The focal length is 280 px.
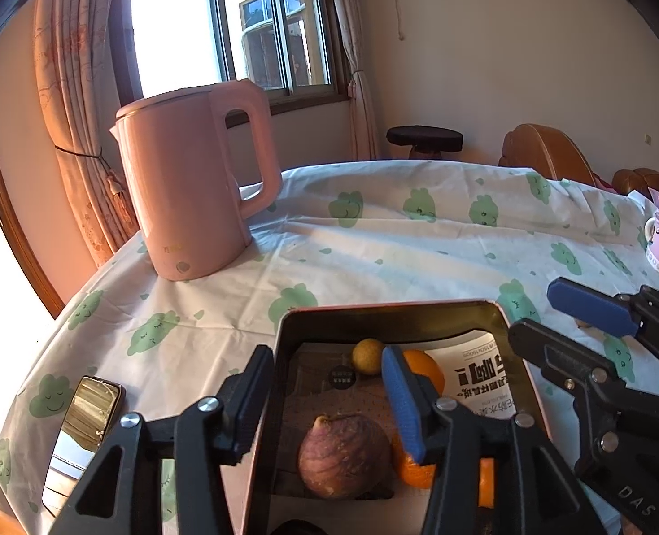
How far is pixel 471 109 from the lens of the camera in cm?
181.1

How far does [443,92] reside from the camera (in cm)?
183.8

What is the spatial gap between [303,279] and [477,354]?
172mm

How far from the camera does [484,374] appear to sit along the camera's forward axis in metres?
0.156

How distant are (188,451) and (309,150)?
5.946 ft

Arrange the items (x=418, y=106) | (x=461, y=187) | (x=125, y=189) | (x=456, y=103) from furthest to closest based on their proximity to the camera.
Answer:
(x=418, y=106) → (x=456, y=103) → (x=125, y=189) → (x=461, y=187)

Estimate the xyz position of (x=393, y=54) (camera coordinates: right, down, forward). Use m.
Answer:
(0.554, -1.863, 1.807)

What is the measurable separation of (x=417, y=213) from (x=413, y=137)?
1.722 m

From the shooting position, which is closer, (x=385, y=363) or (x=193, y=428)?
(x=193, y=428)

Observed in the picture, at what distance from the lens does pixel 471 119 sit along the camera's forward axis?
6.125 ft

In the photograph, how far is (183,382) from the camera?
182 mm

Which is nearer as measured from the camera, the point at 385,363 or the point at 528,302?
the point at 385,363

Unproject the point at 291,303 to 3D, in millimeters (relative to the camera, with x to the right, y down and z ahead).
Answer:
(-34, 32, 243)

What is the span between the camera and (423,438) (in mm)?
63

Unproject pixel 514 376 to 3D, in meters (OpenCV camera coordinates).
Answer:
(0.114, 0.065, 0.131)

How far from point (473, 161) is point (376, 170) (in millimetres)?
2258

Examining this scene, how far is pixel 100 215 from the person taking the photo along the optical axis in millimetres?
581

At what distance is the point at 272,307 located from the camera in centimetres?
24.0

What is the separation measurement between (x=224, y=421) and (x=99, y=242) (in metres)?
0.862

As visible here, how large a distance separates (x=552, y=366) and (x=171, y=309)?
1.014 feet

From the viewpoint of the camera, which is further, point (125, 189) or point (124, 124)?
point (125, 189)

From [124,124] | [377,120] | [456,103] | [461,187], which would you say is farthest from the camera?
[377,120]

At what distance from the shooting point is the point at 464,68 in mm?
1623
